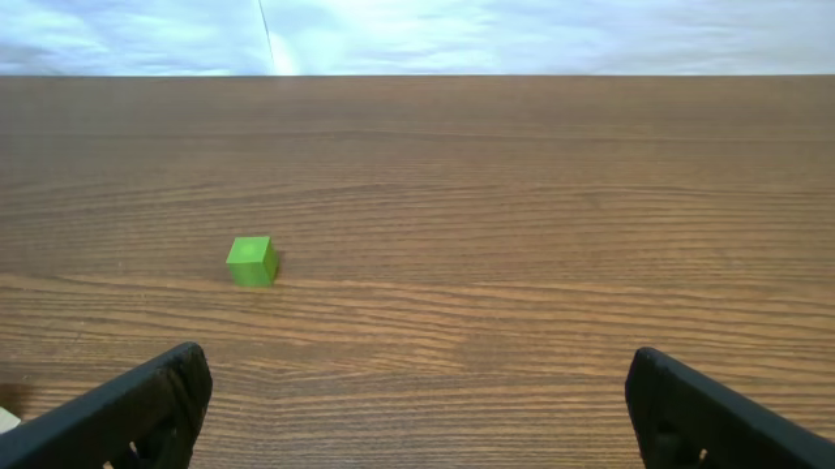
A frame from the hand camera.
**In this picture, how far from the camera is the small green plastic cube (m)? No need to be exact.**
0.31

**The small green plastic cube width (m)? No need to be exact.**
0.03

